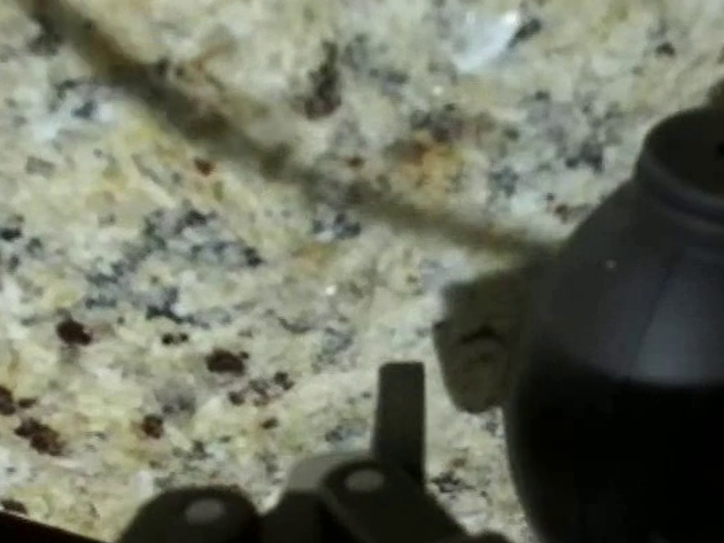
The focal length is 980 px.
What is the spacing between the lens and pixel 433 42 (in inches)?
5.63

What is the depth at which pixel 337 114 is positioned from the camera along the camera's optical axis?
14.8cm

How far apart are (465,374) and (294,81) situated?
0.065m

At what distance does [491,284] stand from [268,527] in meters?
0.065

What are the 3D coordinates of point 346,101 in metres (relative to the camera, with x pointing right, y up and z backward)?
(-0.002, 0.025, -0.147)

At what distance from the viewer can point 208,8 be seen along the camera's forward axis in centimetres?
13.9

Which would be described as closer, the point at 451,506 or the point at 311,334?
the point at 311,334

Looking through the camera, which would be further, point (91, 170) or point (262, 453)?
point (262, 453)

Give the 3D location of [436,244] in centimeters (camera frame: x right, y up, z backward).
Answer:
(1.3, 0.4, -16.3)

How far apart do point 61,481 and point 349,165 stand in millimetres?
85

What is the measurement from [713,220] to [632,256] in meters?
0.014

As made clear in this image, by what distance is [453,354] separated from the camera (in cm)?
17.7

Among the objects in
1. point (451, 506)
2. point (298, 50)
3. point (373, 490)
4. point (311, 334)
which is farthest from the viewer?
point (451, 506)

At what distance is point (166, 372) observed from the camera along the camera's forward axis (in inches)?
6.88

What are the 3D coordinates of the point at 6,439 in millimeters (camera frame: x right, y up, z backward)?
(-63, -30, -181)

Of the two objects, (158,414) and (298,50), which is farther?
(158,414)

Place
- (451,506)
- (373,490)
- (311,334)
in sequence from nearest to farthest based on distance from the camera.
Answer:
(373,490), (311,334), (451,506)

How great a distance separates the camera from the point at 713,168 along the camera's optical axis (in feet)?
0.405

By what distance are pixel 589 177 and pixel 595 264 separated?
0.025 metres

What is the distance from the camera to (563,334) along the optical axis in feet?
0.460

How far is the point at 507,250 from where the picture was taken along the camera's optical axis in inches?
6.47

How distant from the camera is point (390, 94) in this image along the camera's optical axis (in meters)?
0.147

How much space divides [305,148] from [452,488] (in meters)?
0.082
